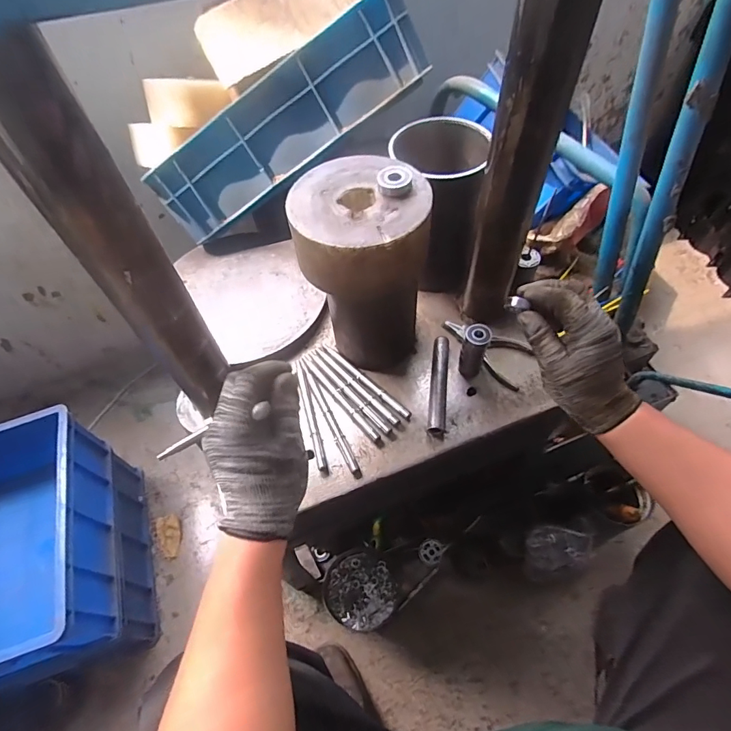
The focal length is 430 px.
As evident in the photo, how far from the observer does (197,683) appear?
0.970ft

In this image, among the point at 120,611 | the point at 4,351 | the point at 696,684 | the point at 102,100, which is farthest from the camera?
the point at 4,351

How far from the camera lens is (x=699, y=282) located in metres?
1.25

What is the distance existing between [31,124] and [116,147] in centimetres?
64.0

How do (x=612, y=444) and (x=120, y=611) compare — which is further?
(x=120, y=611)

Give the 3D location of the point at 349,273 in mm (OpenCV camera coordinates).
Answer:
(-15, -89, 439)

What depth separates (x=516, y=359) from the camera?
0.59 meters

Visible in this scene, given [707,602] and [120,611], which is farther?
[120,611]

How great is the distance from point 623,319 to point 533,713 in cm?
66.1

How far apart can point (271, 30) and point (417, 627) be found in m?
1.03

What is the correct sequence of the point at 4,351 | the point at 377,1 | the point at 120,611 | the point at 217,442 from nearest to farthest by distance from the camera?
the point at 217,442 < the point at 377,1 < the point at 120,611 < the point at 4,351

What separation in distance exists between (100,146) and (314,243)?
177 millimetres

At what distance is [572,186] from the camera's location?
0.74 m

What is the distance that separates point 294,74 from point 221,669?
2.274ft

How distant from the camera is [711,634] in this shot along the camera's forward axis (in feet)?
1.26

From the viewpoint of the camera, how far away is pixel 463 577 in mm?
828

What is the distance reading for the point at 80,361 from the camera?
1.13m

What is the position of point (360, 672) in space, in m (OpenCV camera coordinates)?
(-0.008, 0.561, 0.744)

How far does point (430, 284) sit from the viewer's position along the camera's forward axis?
661 mm

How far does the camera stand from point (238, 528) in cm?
34.1

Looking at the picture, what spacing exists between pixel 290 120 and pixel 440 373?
1.377 ft

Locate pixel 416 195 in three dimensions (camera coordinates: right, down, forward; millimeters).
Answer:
(51, -167, 449)

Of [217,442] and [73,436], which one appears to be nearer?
[217,442]
